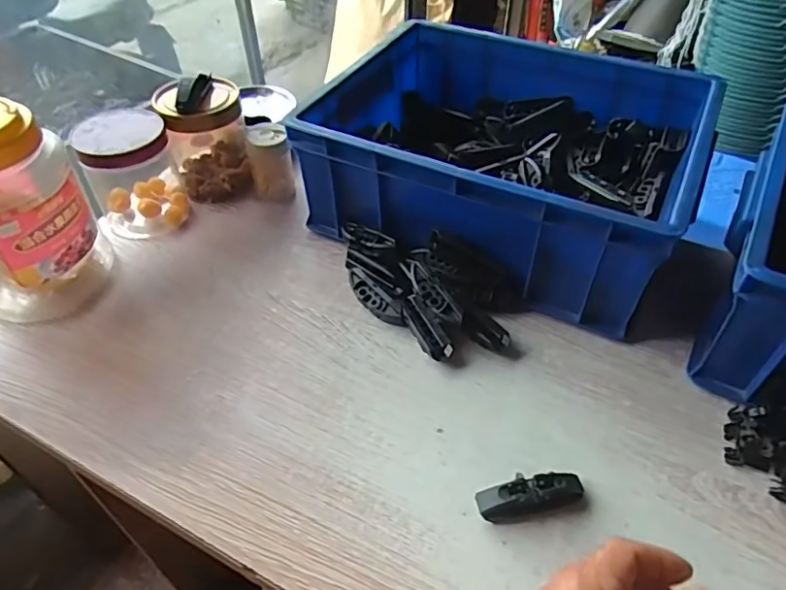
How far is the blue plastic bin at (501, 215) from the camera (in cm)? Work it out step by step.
Edges: (310, 99), (686, 232)
Actual span ≈ 40.4 cm
Apparent span = √((686 − 310)² + (232 − 99)²) = 399 px
Focal length ≈ 560 px
Depth = focal length × actual span / apparent span = 560 × 40.4 / 399 = 56.7 cm
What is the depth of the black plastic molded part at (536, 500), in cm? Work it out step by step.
Edges: (477, 508), (580, 481)
Actual span ≈ 7.2 cm
Apparent span = √((580 − 477)² + (508 − 481)²) = 106 px
Depth = focal length × actual span / apparent span = 560 × 7.2 / 106 = 38.0 cm
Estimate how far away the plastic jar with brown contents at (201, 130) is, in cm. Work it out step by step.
Edges: (187, 77), (236, 197)
Actual span ≈ 14.2 cm
Apparent span = √((236 − 187)² + (197 − 77)²) = 130 px
Depth = focal length × actual span / apparent span = 560 × 14.2 / 130 = 61.2 cm
